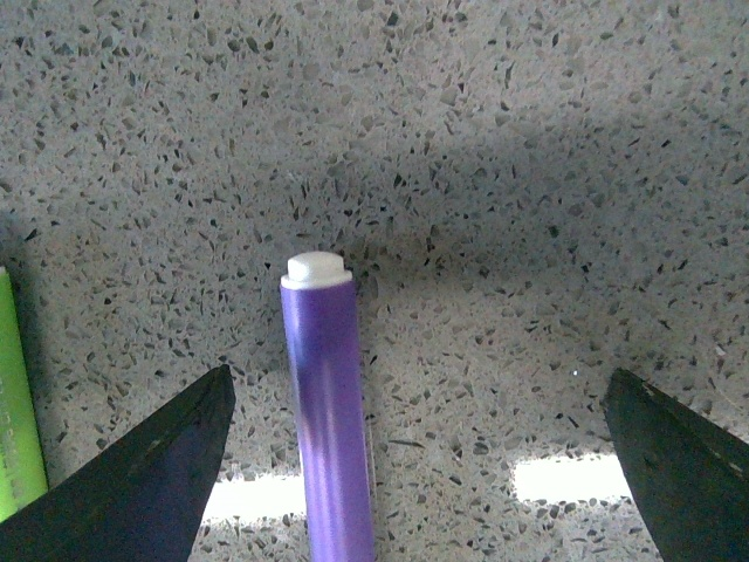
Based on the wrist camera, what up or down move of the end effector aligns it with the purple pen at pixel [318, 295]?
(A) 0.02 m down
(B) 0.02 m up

B

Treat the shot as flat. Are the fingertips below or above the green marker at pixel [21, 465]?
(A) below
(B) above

B

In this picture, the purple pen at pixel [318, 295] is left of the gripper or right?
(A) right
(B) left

B

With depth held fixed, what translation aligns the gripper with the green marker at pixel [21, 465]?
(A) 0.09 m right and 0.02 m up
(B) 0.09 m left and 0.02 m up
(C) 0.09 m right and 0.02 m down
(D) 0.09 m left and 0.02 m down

D

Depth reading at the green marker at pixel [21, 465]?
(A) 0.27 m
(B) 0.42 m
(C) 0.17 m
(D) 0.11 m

D

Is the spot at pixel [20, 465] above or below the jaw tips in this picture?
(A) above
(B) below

B

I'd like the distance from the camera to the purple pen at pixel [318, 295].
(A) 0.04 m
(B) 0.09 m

B

